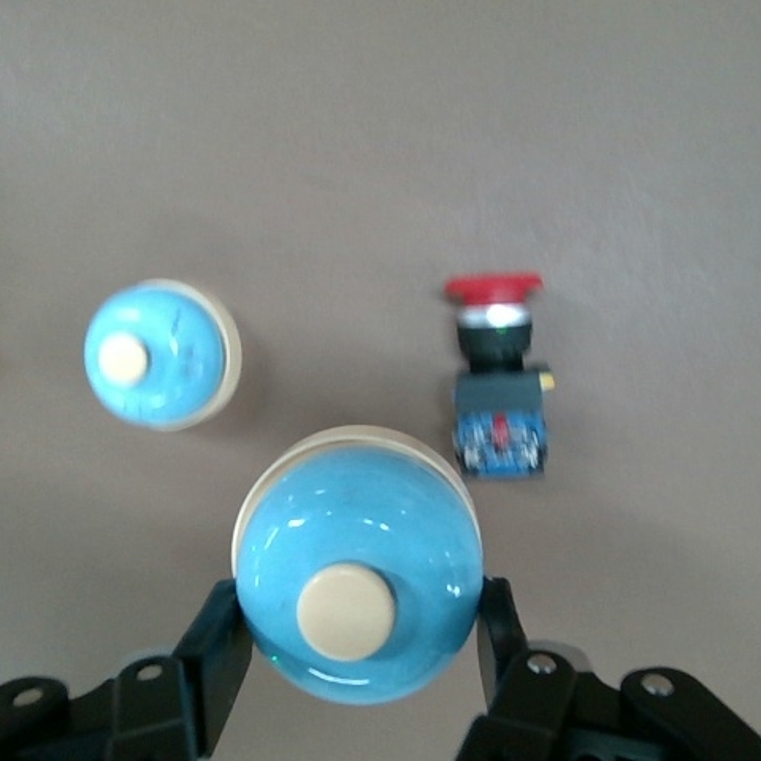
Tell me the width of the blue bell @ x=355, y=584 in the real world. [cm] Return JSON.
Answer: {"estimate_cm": 5.6}
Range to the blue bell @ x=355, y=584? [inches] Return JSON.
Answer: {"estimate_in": 4.7}
